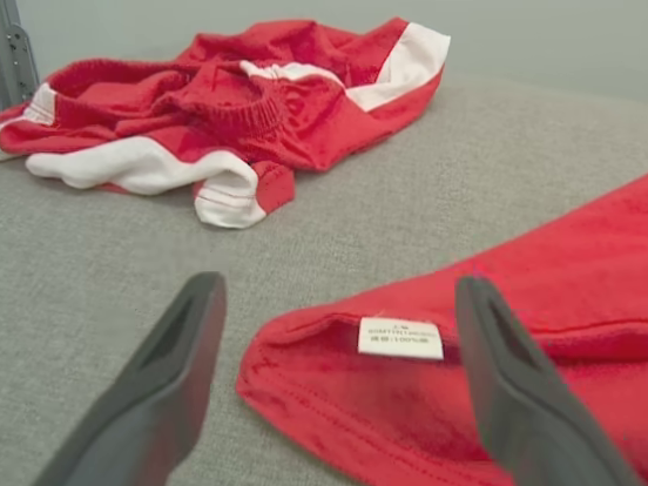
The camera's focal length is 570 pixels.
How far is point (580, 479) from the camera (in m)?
0.066
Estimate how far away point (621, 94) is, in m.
0.769
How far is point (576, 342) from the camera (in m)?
0.199
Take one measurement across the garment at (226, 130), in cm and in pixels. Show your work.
Actual span ≈ 25.7 cm
Endpoints: (27, 168), (434, 91)
Span in the image = √((434 - 27)² + (168 - 91)²) = 414 px
